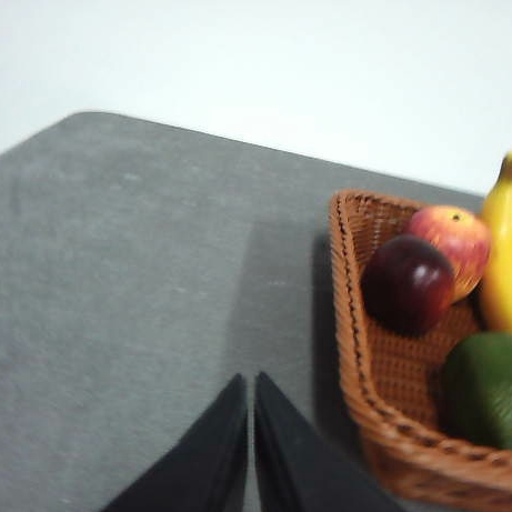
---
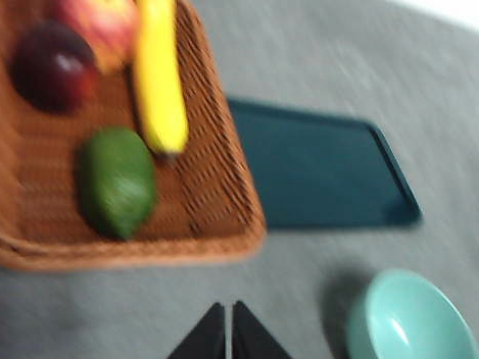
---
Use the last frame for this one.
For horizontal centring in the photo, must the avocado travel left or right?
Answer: right
